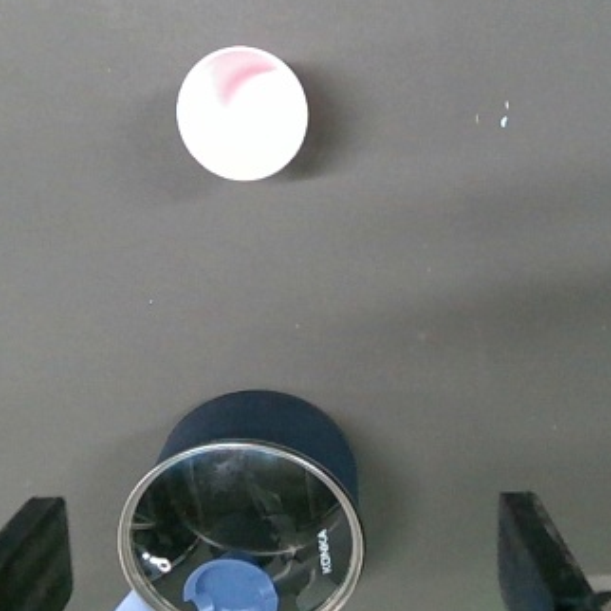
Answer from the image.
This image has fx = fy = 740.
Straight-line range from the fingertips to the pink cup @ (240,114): 335 mm.
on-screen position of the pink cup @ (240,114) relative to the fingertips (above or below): Above.
